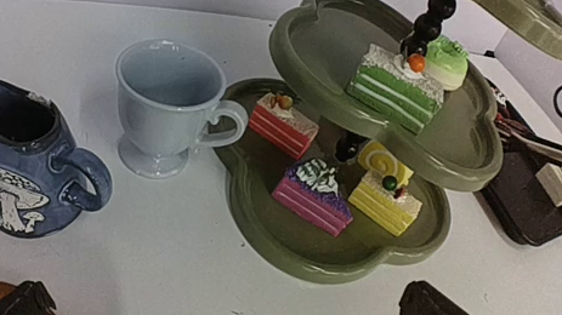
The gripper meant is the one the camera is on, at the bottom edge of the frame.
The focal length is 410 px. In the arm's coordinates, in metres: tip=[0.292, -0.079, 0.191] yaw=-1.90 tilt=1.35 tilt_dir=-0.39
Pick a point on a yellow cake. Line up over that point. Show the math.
Yellow cake: pixel (385, 187)
Going straight down, the gripper lands: below the image
Error right in the image ≈ 0.198 m
Error up in the image ≈ 0.197 m
Image right, in the arm's axes = (cos(yaw), sin(yaw)) = (cos(-1.90), sin(-1.90)) = (-0.323, -0.946)
Image up, in the arm's axes = (-sin(yaw), cos(yaw)) = (0.946, -0.323)
Move = error right · image right + error up · image up = 0.198 · (-0.323, -0.946) + 0.197 · (0.946, -0.323) = (0.122, -0.251) m
Goal = tip + move = (0.292, -0.079) + (0.122, -0.251) = (0.414, -0.330) m
Length of the move = √(0.122² + (-0.251)²) = 0.279 m
Lined up before moving (within 0.02 m)? 0.279 ≥ 0.02, so no
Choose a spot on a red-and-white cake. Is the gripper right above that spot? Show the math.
Red-and-white cake: pixel (282, 124)
Going straight down, the gripper lands: below the image
Error right in the image ≈ 0.098 m
Error up in the image ≈ 0.258 m
Image right, in the arm's axes = (cos(yaw), sin(yaw)) = (cos(-1.90), sin(-1.90)) = (-0.323, -0.946)
Image up, in the arm's axes = (-sin(yaw), cos(yaw)) = (0.946, -0.323)
Move = error right · image right + error up · image up = 0.098 · (-0.323, -0.946) + 0.258 · (0.946, -0.323) = (0.212, -0.176) m
Goal = tip + move = (0.292, -0.079) + (0.212, -0.176) = (0.504, -0.255) m
Length of the move = √(0.212² + (-0.176)²) = 0.276 m
Lined up (within 0.02 m)? 0.276 ≥ 0.02, so no
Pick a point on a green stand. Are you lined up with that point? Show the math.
Green stand: pixel (336, 251)
Going straight down, the gripper lands: below the image
Error right in the image ≈ 0.149 m
Error up in the image ≈ 0.140 m
Image right, in the arm's axes = (cos(yaw), sin(yaw)) = (cos(-1.90), sin(-1.90)) = (-0.323, -0.946)
Image up, in the arm's axes = (-sin(yaw), cos(yaw)) = (0.946, -0.323)
Move = error right · image right + error up · image up = 0.149 · (-0.323, -0.946) + 0.140 · (0.946, -0.323) = (0.084, -0.186) m
Goal = tip + move = (0.292, -0.079) + (0.084, -0.186) = (0.376, -0.265) m
Length of the move = √(0.084² + (-0.186)²) = 0.204 m
Lined up (within 0.02 m)? 0.204 ≥ 0.02, so no
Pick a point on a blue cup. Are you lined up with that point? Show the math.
Blue cup: pixel (26, 166)
Going straight down, the gripper lands: below the image
Error right in the image ≈ -0.101 m
Error up in the image ≈ 0.124 m
Image right, in the arm's axes = (cos(yaw), sin(yaw)) = (cos(-1.90), sin(-1.90)) = (-0.323, -0.946)
Image up, in the arm's axes = (-sin(yaw), cos(yaw)) = (0.946, -0.323)
Move = error right · image right + error up · image up = -0.101 · (-0.323, -0.946) + 0.124 · (0.946, -0.323) = (0.150, 0.055) m
Goal = tip + move = (0.292, -0.079) + (0.150, 0.055) = (0.442, -0.024) m
Length of the move = √(0.150² + 0.055²) = 0.160 m
Lined up (within 0.02 m)? 0.160 ≥ 0.02, so no
